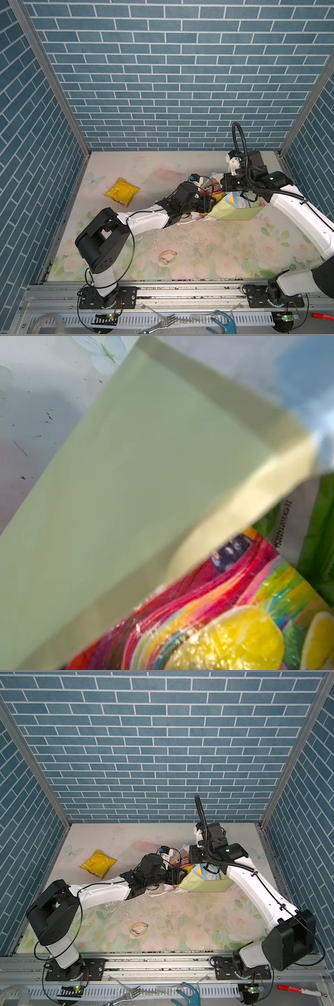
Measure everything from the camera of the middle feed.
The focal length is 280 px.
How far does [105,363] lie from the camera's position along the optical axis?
1.354 feet

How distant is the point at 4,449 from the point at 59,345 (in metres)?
0.182

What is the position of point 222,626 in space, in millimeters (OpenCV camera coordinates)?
(19, 40, 92)

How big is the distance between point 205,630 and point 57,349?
0.381 metres

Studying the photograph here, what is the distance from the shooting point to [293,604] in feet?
0.348

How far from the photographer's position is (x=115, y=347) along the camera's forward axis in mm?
449

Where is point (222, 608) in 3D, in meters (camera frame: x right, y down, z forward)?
(0.019, 0.035, 0.094)

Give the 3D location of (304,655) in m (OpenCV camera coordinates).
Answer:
(0.051, 0.054, 0.102)

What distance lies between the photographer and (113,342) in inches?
17.76

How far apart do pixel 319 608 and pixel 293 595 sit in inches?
0.52

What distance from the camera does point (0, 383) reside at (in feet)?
0.928

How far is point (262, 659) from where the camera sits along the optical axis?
3.73 inches

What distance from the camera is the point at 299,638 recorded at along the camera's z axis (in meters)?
0.103

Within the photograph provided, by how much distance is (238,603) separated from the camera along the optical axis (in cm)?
9.7

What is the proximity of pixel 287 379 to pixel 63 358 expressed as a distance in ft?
1.247

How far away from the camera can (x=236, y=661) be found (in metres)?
0.090
